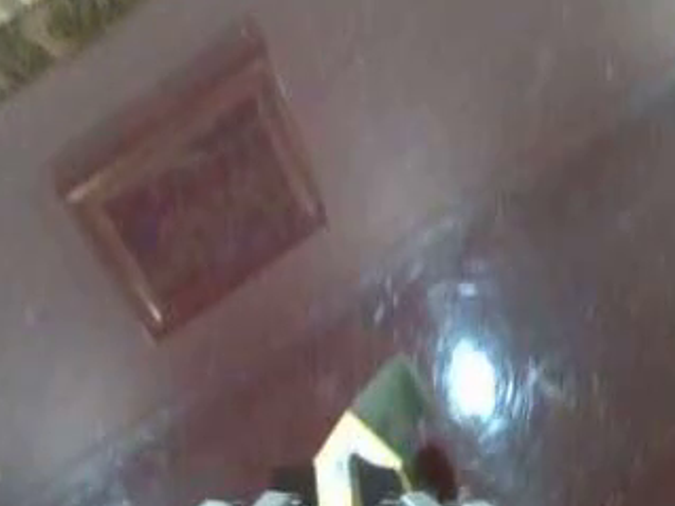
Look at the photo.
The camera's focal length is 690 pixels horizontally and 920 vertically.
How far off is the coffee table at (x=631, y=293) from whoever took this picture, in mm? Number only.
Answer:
376
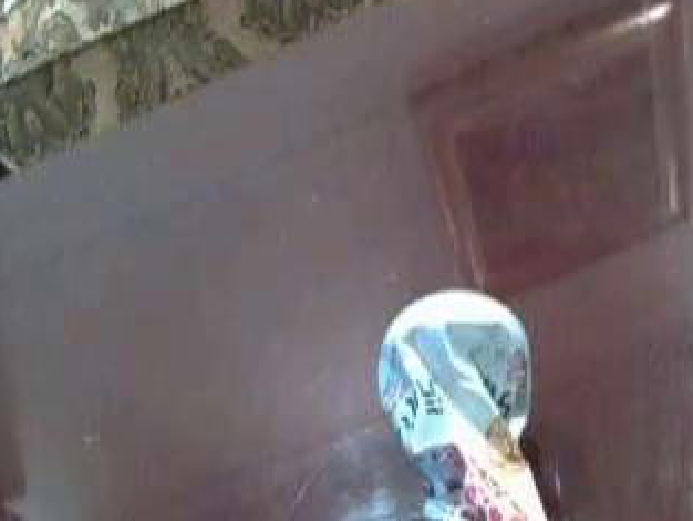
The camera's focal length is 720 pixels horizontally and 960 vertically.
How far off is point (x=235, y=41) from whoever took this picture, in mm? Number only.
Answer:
921
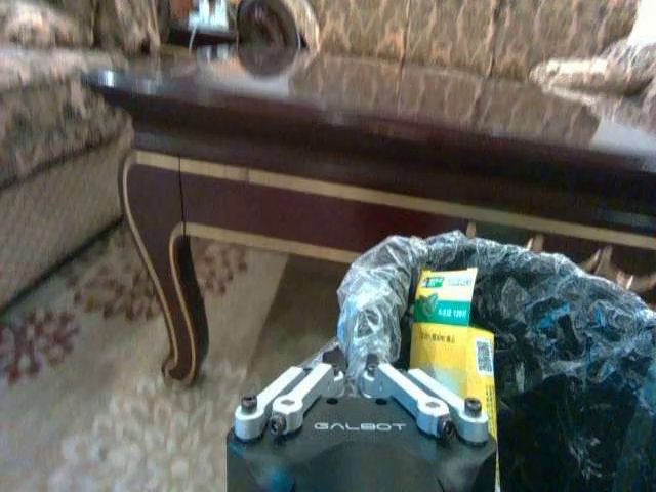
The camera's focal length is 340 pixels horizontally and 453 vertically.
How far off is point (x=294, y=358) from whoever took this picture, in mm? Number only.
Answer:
885
